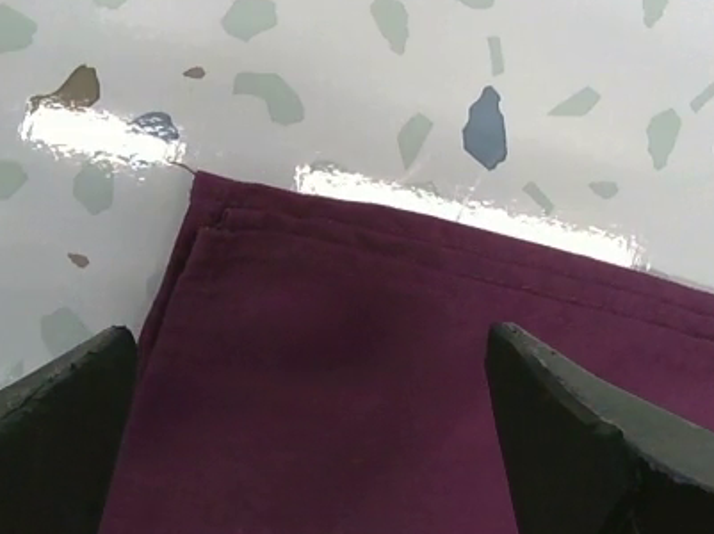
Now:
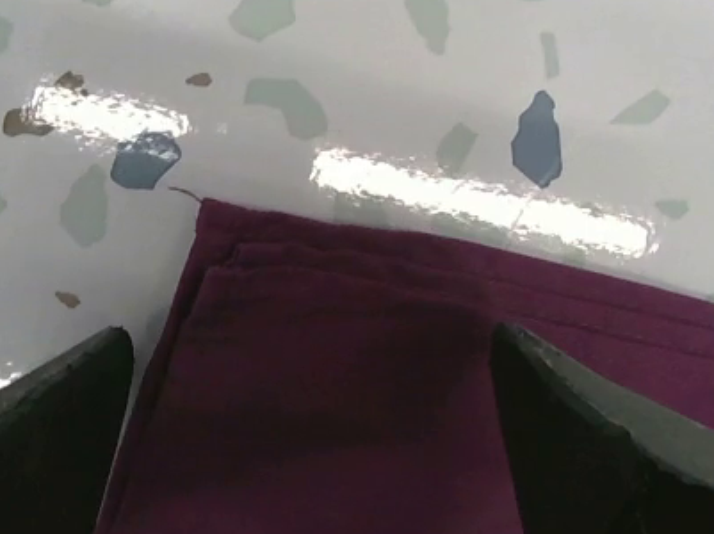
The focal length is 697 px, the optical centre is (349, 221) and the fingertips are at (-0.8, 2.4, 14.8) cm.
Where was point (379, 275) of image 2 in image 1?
[347, 241]
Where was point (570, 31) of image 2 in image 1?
[513, 35]
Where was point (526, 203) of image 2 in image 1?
[475, 183]
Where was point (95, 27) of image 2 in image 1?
[106, 27]
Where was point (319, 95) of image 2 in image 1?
[297, 87]
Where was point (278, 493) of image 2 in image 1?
[259, 432]
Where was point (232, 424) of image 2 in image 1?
[219, 368]
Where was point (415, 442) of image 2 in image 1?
[379, 387]
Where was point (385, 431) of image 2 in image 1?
[353, 377]
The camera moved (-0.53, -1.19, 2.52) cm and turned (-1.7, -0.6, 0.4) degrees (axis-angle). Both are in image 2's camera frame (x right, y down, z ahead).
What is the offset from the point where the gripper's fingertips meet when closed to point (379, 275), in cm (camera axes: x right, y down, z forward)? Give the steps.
In image 1: (347, 241)
Lens distortion: small
With the camera's turn undone = (347, 241) rotated by (1.7, 0.6, -0.4) degrees = (354, 220)
Parallax in y = 220 - 275 = -55 px
Pixels from centre = 220 - 221 = -1 px
Depth = (focal length · move down - pixels from centre · move ahead) / parallax = (697 · (-1.19) - (-1) · 2.52) / (-55) = (-829.43 - (-2.52)) / (-55) = -826.91 / (-55) = 15.0 cm
Right of the camera = (x - centre x) · depth / focal length = (379 - 349) · 15.0 / 697 = 0.6 cm
Down from the camera = (y - centre y) · depth / focal length = (275 - 221) · 15.0 / 697 = 1.2 cm
From the fingertips = (right, down, depth) - fingertips = (0.6, 1.2, 15.0) - (-0.8, 2.4, 14.8) = (1.4, -1.2, 0.2) cm
If I closed now, would that point be between the fingertips? maybe
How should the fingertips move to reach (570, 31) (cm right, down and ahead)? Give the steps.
In image 1: (513, 35)
Lens distortion: small
With the camera's turn undone = (513, 35) rotated by (1.7, 0.6, -0.4) degrees = (521, 11)
Parallax in x = 521 - 570 = -49 px
Pixels from centre = 521 - 349 = 172 px
Depth = (focal length · move right - pixels from centre · move ahead) / parallax = (697 · (-0.53) - 172 · 2.52) / (-49) = (-369.41 - 433.44) / (-49) = -802.85 / (-49) = 16.4 cm
Right of the camera = (x - centre x) · depth / focal length = (570 - 349) · 16.4 / 697 = 5.2 cm
Down from the camera = (y - centre y) · depth / focal length = (31 - 221) · 16.4 / 697 = -4.5 cm
From the fingertips = (right, down, depth) - fingertips = (5.2, -4.5, 16.4) - (-0.8, 2.4, 14.8) = (6.0, -6.9, 1.6) cm
If I closed now, would that point be between the fingertips? no
